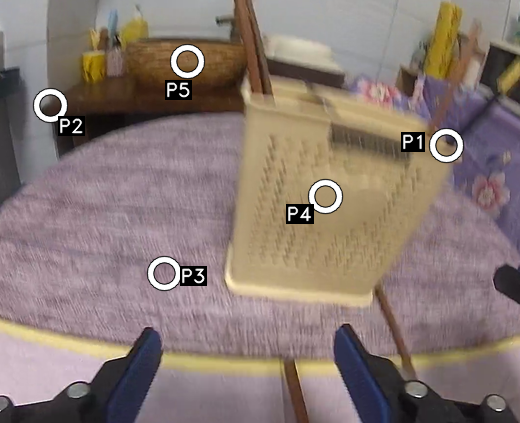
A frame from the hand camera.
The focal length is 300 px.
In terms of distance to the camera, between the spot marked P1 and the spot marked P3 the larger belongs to the spot marked P3.
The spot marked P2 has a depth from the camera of 63 cm.
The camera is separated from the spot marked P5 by 69 cm.
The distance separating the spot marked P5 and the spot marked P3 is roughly 63 cm.
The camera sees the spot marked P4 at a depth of 18 cm.
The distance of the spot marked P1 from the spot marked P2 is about 86 cm.
